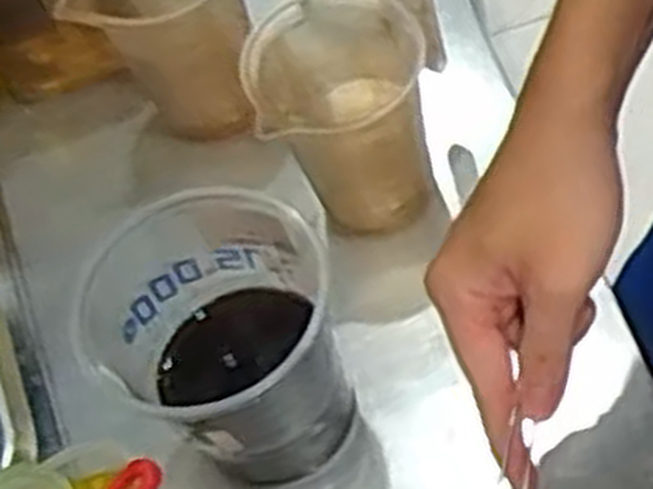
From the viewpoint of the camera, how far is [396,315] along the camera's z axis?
25.26 inches

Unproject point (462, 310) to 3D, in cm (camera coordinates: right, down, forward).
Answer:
(5.2, 2.5, 43.1)

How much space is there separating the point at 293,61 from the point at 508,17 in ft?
3.48

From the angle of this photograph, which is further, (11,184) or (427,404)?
(11,184)

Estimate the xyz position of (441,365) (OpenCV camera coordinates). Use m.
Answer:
(0.065, 0.069, 0.641)

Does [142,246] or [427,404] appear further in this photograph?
[427,404]

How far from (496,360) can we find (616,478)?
0.585 ft

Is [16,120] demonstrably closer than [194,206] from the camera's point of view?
No

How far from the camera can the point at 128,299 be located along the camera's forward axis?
56.8cm

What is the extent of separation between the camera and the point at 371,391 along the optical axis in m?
0.63

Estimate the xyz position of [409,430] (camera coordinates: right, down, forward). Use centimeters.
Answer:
(4.7, 10.5, 64.0)

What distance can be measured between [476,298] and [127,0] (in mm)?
347

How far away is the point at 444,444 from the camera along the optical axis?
0.64 meters

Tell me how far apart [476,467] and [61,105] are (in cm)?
35.9

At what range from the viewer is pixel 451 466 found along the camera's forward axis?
640 mm

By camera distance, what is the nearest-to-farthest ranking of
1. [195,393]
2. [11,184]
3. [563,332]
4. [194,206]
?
[563,332], [194,206], [195,393], [11,184]

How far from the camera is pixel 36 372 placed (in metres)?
0.68

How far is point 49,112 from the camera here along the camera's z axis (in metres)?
0.78

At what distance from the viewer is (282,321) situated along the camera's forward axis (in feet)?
2.10

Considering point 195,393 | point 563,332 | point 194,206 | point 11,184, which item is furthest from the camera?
point 11,184

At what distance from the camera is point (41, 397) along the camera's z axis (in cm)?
66.2

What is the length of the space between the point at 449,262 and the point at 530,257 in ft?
0.11

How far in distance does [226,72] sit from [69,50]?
137 millimetres
